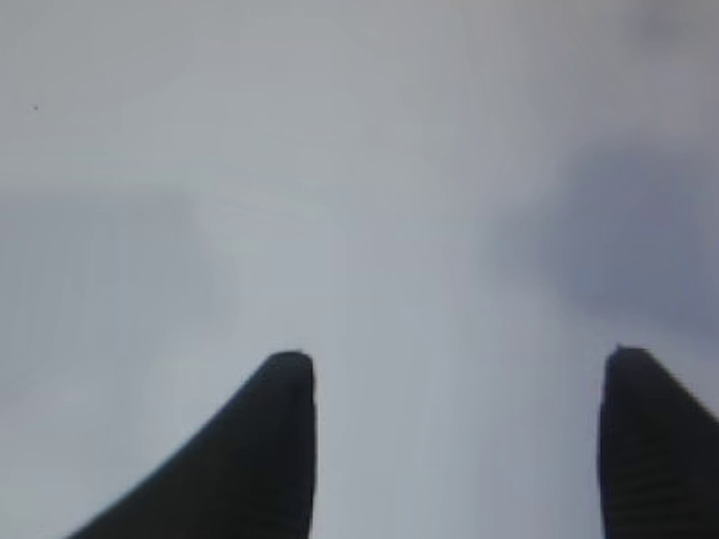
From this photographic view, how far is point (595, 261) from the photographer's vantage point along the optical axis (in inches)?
12.12

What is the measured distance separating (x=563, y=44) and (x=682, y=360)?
123 millimetres

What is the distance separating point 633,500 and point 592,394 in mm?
205

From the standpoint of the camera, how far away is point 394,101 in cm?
32.2

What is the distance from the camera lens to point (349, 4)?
330 mm

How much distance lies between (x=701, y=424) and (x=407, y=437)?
0.212 meters

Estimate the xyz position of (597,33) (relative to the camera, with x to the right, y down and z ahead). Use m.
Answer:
(0.090, -0.089, 0.322)

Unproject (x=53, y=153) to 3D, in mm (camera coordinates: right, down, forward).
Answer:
(-109, -42, 327)

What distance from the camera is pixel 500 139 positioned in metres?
0.317

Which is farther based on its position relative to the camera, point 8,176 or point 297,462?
point 8,176

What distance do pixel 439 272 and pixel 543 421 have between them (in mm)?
61

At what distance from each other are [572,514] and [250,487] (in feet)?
0.744

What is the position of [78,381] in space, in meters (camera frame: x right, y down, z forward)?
(-0.093, 0.037, 0.313)

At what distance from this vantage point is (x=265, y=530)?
0.098 m

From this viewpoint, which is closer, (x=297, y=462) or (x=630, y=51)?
(x=297, y=462)

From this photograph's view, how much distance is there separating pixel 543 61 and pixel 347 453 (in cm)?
15.7

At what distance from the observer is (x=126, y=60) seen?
0.331 m

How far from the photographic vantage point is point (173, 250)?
12.53 inches

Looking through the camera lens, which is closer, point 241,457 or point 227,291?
point 241,457

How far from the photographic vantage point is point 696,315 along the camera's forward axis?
303 mm

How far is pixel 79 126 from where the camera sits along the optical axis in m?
0.328
